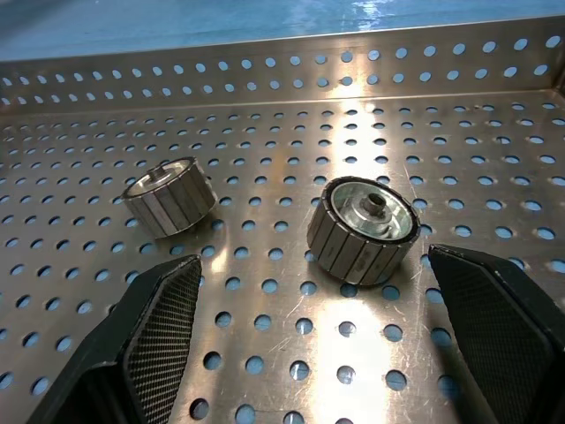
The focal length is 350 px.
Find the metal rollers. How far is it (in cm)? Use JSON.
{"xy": [364, 230], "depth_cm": 11.8}
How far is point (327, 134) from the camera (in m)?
0.197
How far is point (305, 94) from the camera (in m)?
0.223
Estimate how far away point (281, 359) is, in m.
0.116
